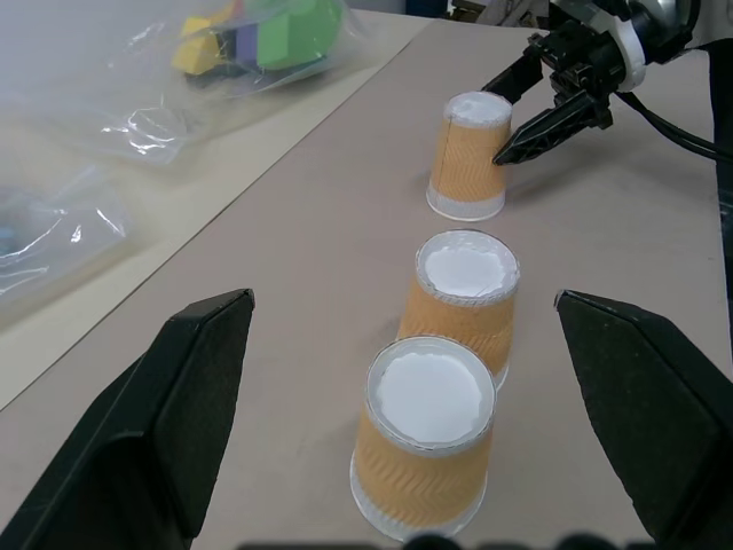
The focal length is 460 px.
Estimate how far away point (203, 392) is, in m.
0.073
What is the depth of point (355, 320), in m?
0.304
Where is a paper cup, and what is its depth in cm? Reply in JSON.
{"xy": [420, 455], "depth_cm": 16.4}
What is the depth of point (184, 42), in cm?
55.1
